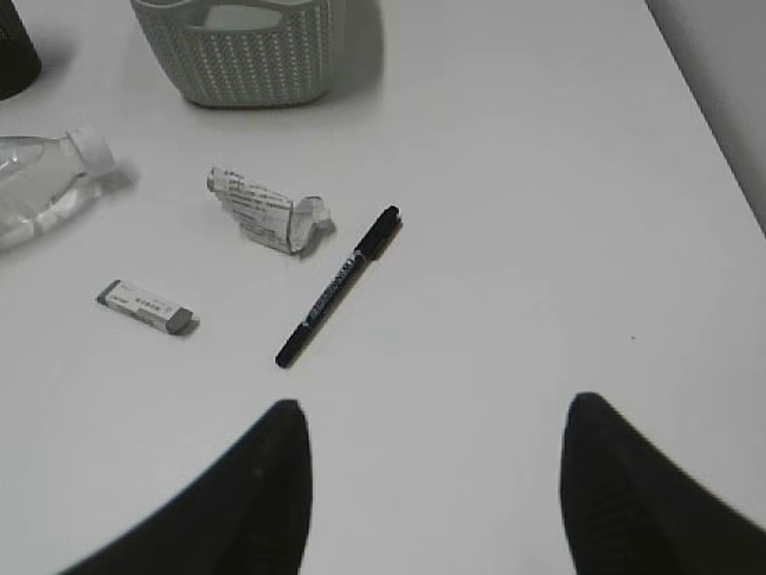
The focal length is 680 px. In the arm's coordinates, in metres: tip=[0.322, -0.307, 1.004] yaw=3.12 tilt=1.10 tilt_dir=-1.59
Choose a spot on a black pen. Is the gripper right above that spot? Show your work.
Black pen: pixel (369, 249)
Going straight down, the gripper lands: below the picture
Offset right in the picture ≈ -0.042 m
Offset up in the picture ≈ 0.246 m
Picture right, in the arm's axes = (cos(yaw), sin(yaw)) = (cos(3.12), sin(3.12)) = (-1.000, 0.022)
Picture up, in the arm's axes = (-sin(yaw), cos(yaw)) = (-0.022, -1.000)
Move = offset right × picture right + offset up × picture up = -0.042 × (-1.000, 0.022) + 0.246 × (-0.022, -1.000) = (0.037, -0.247) m
Goal = tip + move = (0.322, -0.307) + (0.037, -0.247) = (0.359, -0.554) m
Length of the move = √(0.037² + (-0.247)²) = 0.250 m
Lined up (within 0.02 m)? 0.250 ≥ 0.02, so no
